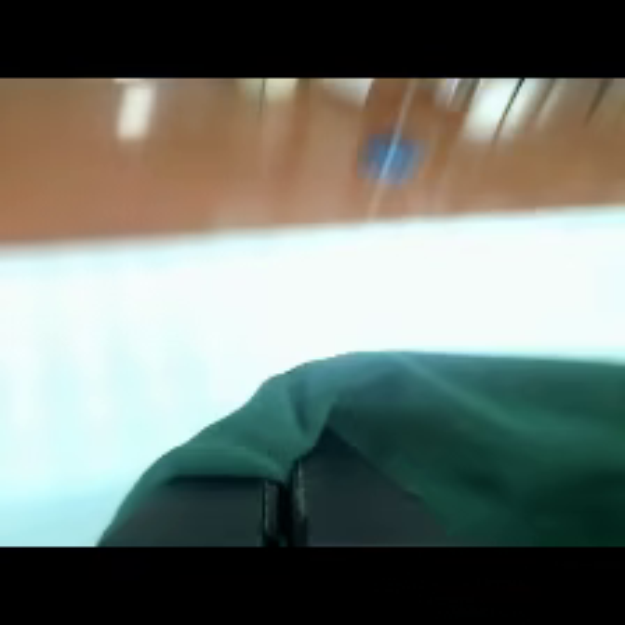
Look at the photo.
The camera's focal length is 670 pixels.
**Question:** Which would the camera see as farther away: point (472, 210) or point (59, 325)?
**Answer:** point (472, 210)

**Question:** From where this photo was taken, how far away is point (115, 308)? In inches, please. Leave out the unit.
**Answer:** 32.9

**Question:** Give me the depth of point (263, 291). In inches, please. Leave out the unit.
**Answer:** 35.2

